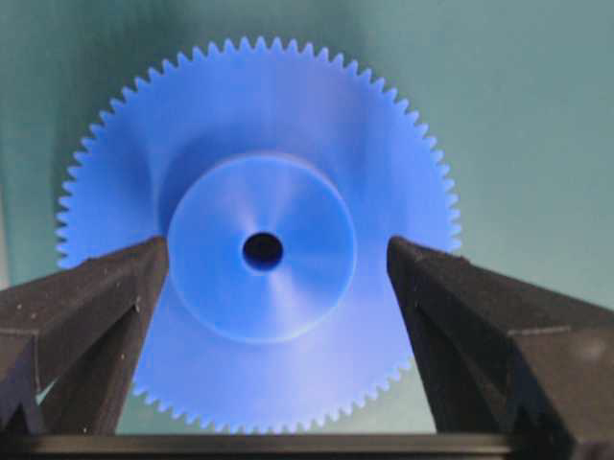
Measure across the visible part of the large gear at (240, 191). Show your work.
Physical size ≈ 12.7 cm
Edges: (163, 63), (365, 397)
Apparent size = √((365 - 163)² + (397 - 63)²) = 390 px
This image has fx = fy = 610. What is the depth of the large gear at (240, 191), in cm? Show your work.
Distance = focal length · physical size / apparent size = 610 · 12.7 / 390 = 19.9 cm
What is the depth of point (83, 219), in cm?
19.0
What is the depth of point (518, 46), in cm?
20.0
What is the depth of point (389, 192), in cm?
18.9
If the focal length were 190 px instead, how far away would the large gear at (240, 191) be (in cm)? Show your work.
Distance = focal length · physical size / apparent size = 190 · 12.7 / 390 = 6.2 cm
